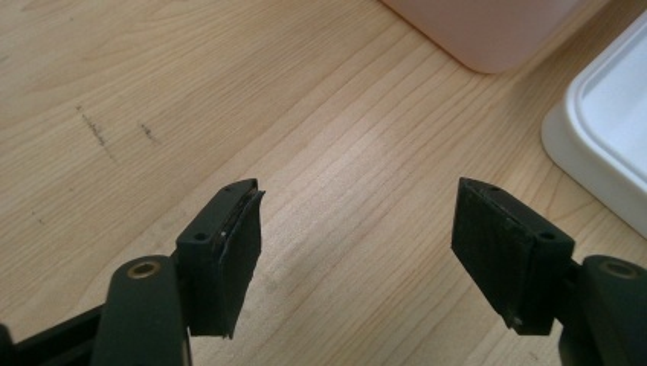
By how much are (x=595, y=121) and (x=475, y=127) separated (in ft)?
0.215

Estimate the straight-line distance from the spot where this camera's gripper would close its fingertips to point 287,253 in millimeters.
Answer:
55

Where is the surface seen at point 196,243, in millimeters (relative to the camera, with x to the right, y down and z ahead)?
(-26, 12, 67)

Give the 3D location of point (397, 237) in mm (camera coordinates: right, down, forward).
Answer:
(35, 25, 156)

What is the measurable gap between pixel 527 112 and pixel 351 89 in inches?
3.76

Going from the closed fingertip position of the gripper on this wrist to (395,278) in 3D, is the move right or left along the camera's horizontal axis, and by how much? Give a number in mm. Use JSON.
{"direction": "right", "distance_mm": 23}

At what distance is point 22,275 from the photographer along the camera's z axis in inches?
5.89

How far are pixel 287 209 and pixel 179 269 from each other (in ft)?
0.304

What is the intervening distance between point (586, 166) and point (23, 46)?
30.3 cm

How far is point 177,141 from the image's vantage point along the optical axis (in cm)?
17.1

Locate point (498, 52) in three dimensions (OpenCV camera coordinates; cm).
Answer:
(8.8, -6.6, 16.6)

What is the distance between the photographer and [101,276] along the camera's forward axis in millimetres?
150

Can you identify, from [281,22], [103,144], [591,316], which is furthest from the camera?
[281,22]

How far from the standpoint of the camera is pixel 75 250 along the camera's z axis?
0.153 meters

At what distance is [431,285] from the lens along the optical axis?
0.150 meters

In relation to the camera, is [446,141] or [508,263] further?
[446,141]

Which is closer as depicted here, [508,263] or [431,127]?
[508,263]

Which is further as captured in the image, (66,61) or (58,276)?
(66,61)

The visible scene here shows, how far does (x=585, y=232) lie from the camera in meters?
0.157

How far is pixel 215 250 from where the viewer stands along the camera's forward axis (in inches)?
2.74

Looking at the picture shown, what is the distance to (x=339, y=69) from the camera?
18.5 cm

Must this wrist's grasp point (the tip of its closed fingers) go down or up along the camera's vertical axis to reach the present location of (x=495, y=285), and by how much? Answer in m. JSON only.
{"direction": "down", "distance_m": 0.018}

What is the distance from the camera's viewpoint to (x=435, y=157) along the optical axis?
6.65 inches

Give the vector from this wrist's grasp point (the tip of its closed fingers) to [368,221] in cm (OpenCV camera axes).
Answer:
(1.2, 1.1, 4.5)

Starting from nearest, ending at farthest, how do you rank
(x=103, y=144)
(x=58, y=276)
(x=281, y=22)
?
1. (x=58, y=276)
2. (x=103, y=144)
3. (x=281, y=22)

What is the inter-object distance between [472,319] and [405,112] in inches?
4.16

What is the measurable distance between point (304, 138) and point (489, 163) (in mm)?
95
